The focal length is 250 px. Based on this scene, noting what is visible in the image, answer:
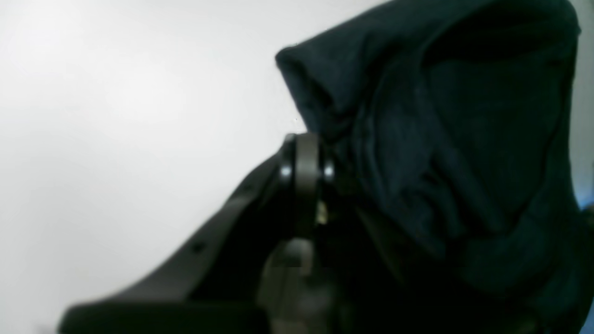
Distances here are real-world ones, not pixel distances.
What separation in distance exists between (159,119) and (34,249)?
6.5cm

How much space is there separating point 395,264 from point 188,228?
0.287ft

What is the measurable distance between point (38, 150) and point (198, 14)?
0.077 m

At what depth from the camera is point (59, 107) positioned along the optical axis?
0.290 ft

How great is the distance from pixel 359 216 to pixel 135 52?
10.0 cm

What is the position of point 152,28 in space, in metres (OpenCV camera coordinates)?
(-0.057, -0.054, 0.095)

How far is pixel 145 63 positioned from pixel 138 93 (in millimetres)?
12

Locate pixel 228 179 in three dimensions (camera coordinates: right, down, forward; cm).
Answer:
(-3.3, 0.4, 11.3)

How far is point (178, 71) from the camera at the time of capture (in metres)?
0.100

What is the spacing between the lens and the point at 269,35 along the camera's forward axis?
112 millimetres

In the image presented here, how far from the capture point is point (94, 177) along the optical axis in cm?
9.5

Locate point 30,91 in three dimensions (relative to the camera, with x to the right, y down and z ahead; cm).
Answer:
(-9.4, -2.7, 8.5)

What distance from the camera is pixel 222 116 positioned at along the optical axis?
109 mm

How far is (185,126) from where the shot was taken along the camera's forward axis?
0.104 metres

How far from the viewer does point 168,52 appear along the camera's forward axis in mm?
98

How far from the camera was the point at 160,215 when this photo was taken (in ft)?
0.343

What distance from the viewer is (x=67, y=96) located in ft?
0.291

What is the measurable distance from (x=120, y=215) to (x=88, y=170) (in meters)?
0.021
